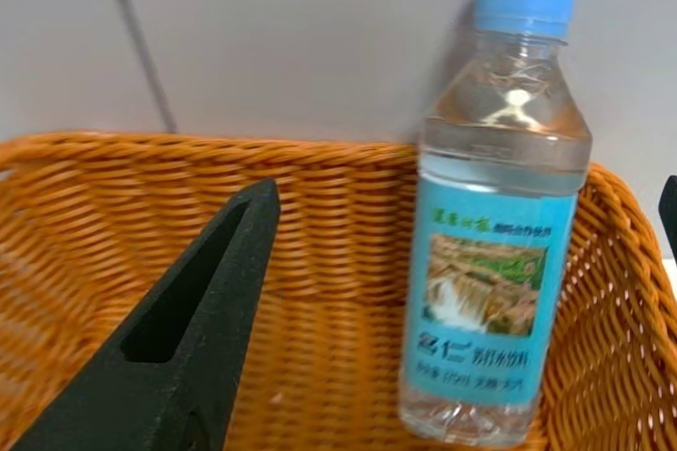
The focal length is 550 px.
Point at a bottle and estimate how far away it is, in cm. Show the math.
Pixel: (504, 140)
Opposite edges: (418, 197), (570, 222)
Span in the image = sqrt((570 - 418)^2 + (222 - 197)^2) = 154 px
Physical span: about 5.3 cm
Depth = focal length * physical span / span in the image = 550 * 5.3 / 154 = 18.9 cm
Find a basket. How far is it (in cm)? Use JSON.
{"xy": [46, 235], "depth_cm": 25.1}
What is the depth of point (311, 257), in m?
0.280
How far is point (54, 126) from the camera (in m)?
0.246
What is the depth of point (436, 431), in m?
0.214
